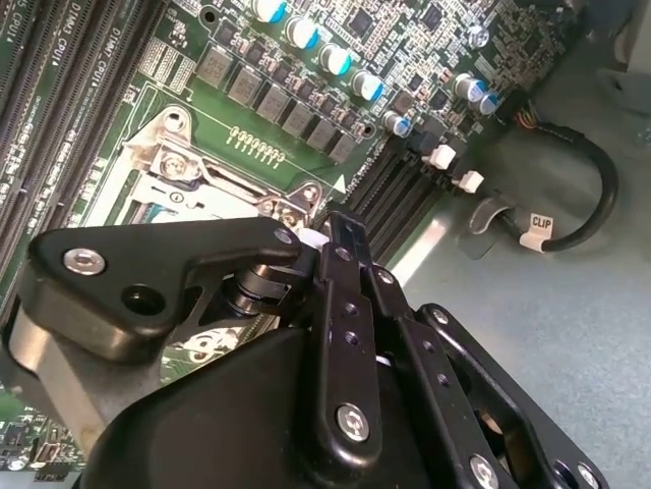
The camera is separated from point x=252, y=241 by 10.0 cm.
The image puts point x=118, y=347 at a depth of 6.3 cm.
When point x=270, y=21 and point x=445, y=120 are compared by distance to the camera, the closer is point x=270, y=21.
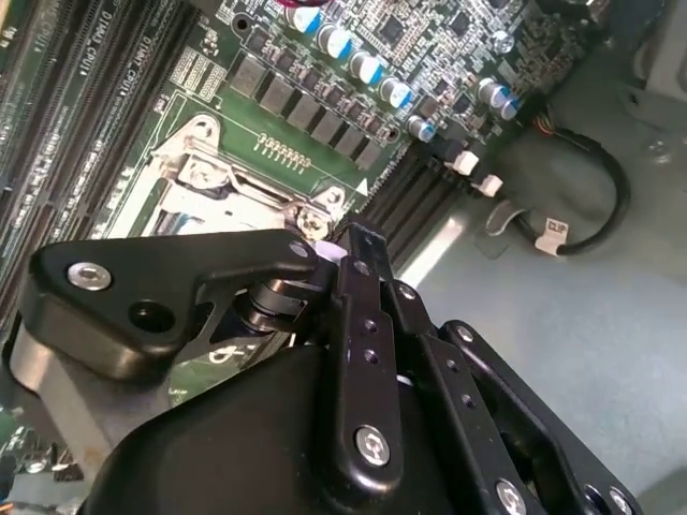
The camera is separated from point x=236, y=157 by 14.3 cm.
The image puts point x=166, y=339 at a depth of 6.7 cm.
When point x=441, y=450 and point x=638, y=328 are compared by distance to the camera, the closer is point x=441, y=450.
